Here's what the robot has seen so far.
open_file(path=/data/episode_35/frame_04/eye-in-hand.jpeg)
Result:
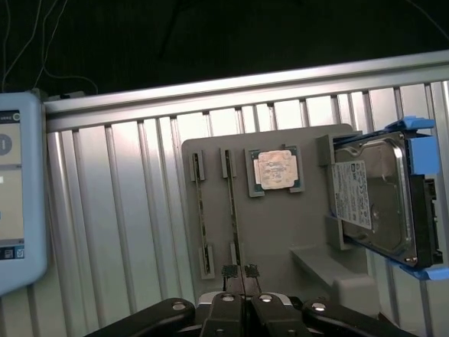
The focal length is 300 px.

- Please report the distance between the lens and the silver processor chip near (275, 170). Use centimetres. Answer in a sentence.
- The camera is 34.7 centimeters from the silver processor chip near (275, 170).
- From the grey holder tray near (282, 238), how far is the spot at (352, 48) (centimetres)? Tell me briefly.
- Somewhere around 113.5 centimeters.
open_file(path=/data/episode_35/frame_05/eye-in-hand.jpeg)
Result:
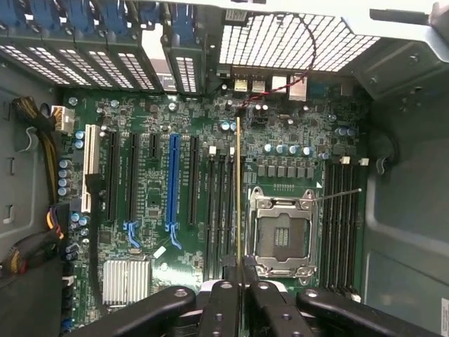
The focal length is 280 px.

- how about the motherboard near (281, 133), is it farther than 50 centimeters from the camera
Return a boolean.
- False
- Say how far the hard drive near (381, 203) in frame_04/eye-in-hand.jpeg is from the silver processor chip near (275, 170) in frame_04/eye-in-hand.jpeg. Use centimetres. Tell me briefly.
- Around 12.4 centimeters.
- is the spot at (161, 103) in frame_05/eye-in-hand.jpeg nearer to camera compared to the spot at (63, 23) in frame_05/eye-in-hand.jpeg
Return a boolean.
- False
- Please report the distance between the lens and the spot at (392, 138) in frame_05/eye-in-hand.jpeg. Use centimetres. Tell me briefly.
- About 26.4 centimeters from the camera.
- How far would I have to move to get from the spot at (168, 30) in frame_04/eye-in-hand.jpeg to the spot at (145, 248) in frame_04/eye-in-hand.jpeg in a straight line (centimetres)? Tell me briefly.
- Just about 99.4 centimeters.
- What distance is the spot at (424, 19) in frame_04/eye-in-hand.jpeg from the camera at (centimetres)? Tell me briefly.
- 125.8 centimeters, roughly.
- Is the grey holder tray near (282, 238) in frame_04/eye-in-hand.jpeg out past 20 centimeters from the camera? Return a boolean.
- True
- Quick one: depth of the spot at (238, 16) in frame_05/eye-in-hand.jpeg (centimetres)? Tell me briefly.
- About 15.4 centimeters.
